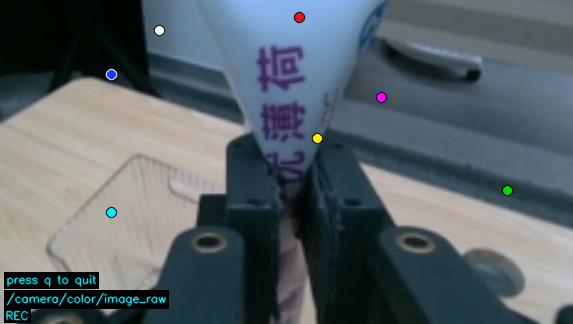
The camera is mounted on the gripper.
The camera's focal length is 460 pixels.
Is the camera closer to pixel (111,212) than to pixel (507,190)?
Yes
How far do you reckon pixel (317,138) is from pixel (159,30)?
About 5.8ft
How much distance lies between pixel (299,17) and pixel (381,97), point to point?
About 5.7ft
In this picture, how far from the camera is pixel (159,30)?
About 5.6ft
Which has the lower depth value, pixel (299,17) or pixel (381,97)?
Pixel (299,17)
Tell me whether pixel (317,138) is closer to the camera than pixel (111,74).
Yes
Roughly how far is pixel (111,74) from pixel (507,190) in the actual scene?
About 4.3ft
